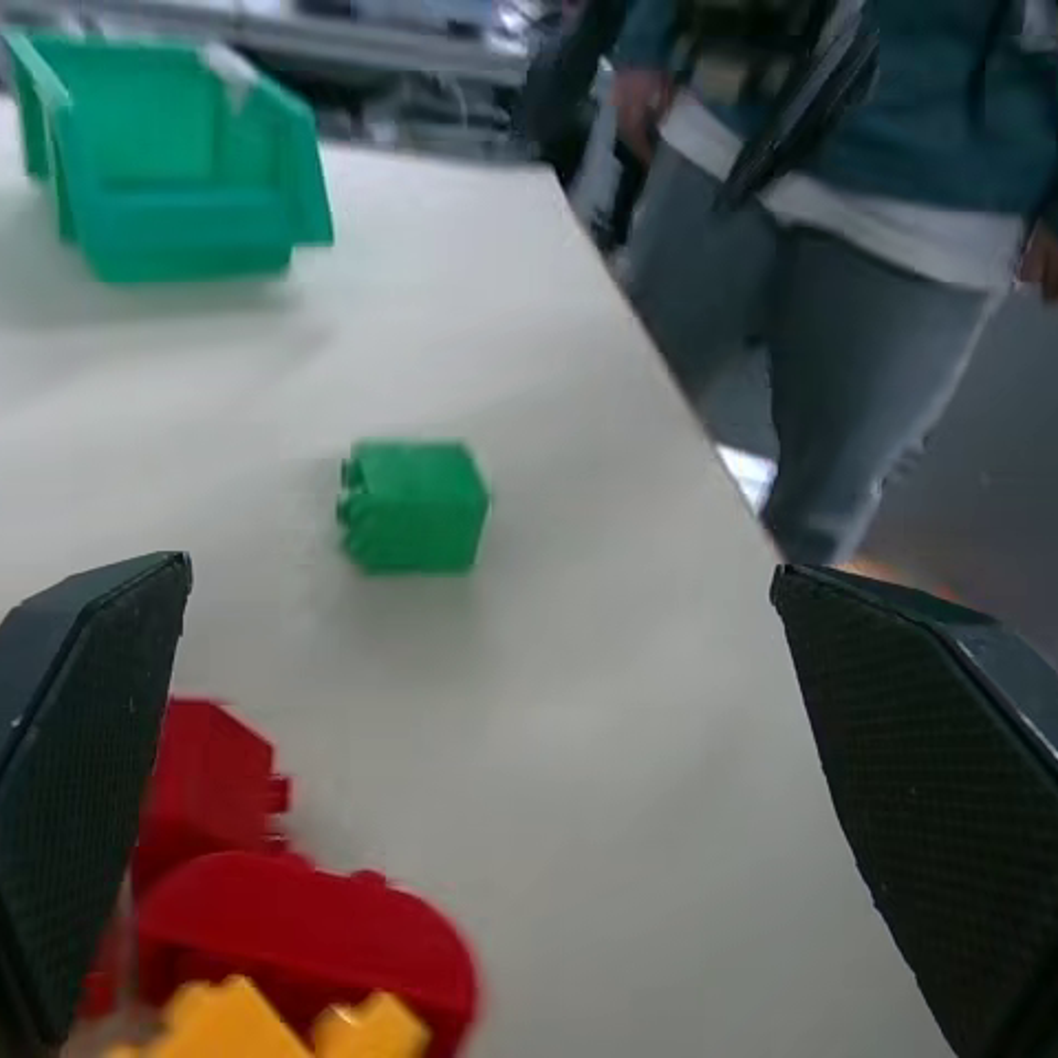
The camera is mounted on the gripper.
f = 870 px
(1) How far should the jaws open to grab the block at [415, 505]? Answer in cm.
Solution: I'd say 4.8 cm.
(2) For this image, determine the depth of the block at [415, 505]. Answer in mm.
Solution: The block at [415, 505] sits about 262 mm away.
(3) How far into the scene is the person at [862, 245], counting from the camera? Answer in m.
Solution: 0.812 m, roughly.
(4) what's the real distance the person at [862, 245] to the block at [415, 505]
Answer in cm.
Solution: About 73.9 cm apart.
